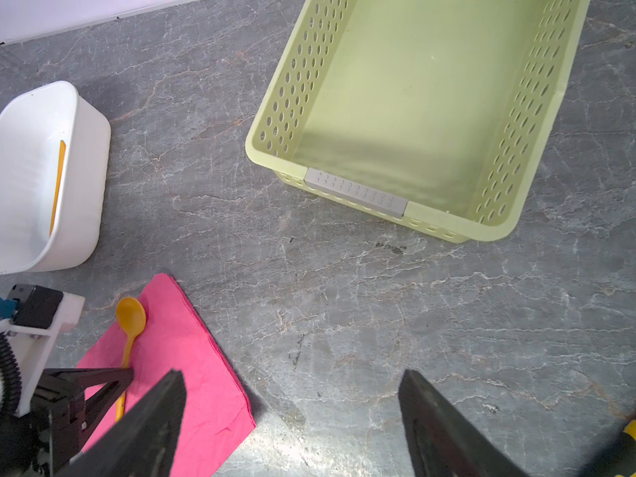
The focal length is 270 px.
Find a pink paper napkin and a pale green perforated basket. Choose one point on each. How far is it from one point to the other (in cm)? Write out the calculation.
Pink paper napkin: at (175, 343), depth ≈ 30.7 cm
Pale green perforated basket: at (413, 96), depth ≈ 28.8 cm
Offset across the image ≈ 36.5 cm
Depth offset = 30.7 - 28.8 = 1.9 cm
Distance = sqrt(offset across the image^2 + depth offset^2) = sqrt(36.5^2 + 1.9^2) = 36.5 cm
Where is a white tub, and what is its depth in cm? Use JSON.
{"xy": [10, 245], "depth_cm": 38.9}
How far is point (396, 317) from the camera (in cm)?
25.3
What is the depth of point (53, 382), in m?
0.234
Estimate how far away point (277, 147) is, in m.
0.280
